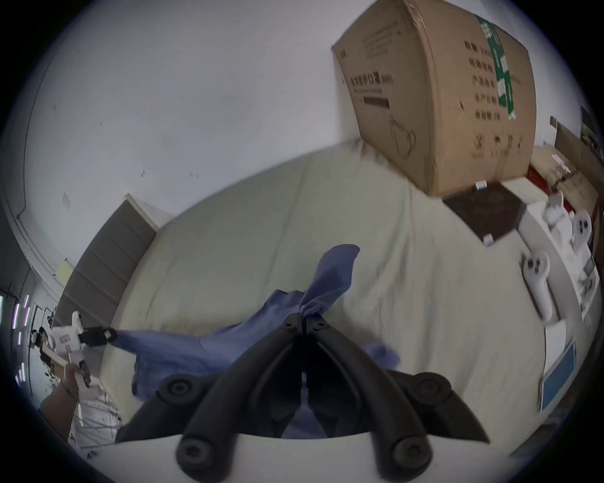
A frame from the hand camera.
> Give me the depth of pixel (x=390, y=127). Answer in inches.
approximately 17.1 inches
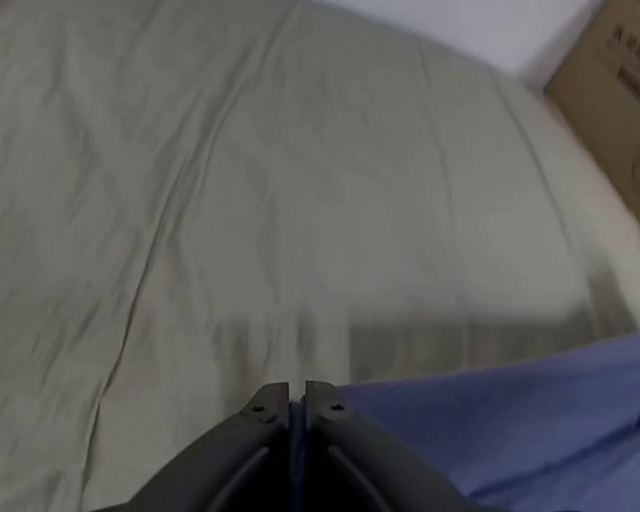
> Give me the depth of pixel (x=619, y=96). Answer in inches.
approximately 29.0 inches
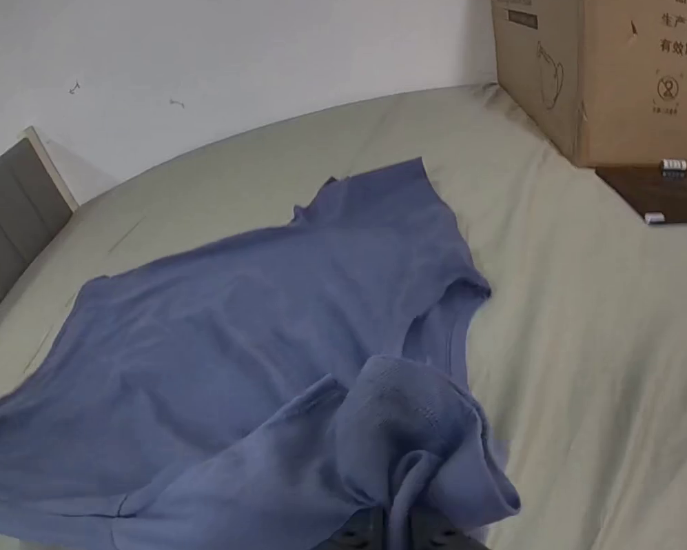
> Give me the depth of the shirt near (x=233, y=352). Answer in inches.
approximately 15.5 inches
